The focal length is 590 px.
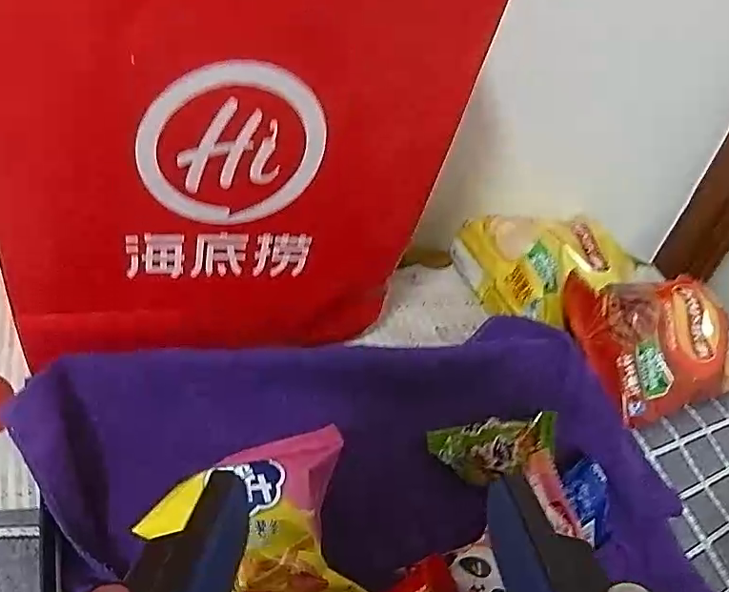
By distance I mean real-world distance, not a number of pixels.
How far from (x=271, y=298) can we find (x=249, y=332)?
2.8 cm

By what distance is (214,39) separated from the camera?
0.671 feet

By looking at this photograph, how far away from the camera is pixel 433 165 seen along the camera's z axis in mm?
293

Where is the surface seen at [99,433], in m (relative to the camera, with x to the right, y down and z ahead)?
(-0.139, 0.070, 0.276)

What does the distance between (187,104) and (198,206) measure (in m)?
0.056

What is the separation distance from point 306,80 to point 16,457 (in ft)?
0.792

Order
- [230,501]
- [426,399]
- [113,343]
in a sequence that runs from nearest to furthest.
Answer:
1. [230,501]
2. [113,343]
3. [426,399]

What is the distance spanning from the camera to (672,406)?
1.306ft

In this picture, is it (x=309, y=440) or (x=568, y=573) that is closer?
(x=568, y=573)

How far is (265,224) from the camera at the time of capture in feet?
0.932

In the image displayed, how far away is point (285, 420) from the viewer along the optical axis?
317mm

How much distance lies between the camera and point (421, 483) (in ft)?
1.030

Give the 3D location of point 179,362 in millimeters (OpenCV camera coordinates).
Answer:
(-99, 35, 300)

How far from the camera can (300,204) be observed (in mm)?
281

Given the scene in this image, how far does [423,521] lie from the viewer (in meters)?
0.296

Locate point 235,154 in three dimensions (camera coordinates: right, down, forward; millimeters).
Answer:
(-56, -62, 248)

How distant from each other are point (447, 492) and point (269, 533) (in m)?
0.135

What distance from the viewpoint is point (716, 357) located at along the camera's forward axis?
42.0 centimetres

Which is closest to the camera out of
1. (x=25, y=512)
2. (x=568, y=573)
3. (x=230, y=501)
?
(x=568, y=573)

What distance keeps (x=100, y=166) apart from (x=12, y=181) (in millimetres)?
41

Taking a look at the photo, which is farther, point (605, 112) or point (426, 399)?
point (605, 112)

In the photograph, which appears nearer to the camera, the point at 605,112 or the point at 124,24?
the point at 124,24

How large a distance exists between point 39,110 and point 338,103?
0.127 m
